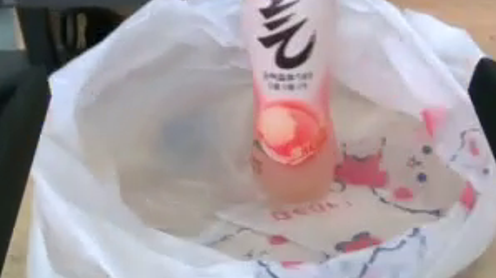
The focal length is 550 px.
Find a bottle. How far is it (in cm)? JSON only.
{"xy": [290, 2], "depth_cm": 36.2}
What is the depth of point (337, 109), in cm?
48.4
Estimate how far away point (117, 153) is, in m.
0.431
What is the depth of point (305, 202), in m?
0.421
